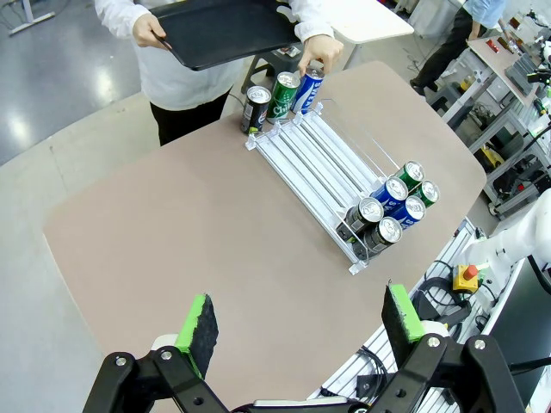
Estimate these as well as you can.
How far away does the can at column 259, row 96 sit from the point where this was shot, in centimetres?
63.4

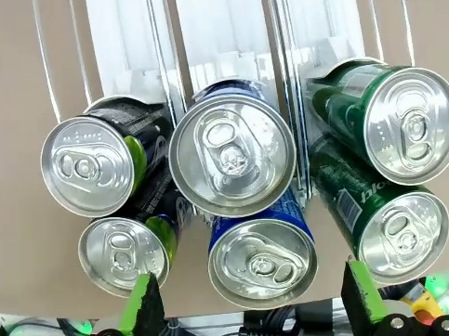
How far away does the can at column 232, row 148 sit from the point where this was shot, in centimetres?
13.4

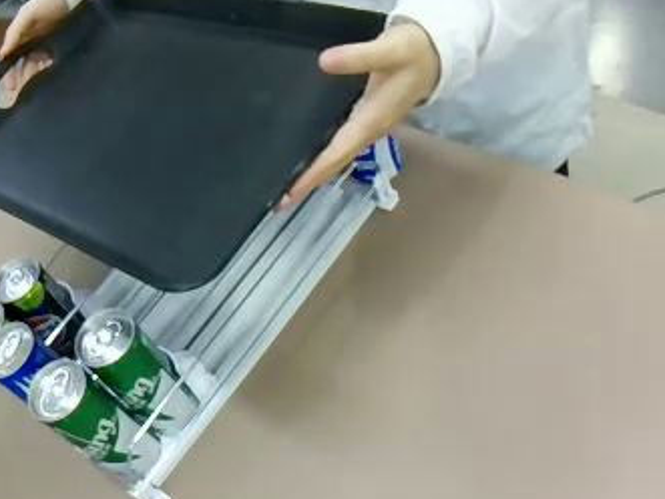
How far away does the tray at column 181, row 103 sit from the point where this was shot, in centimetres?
60.7

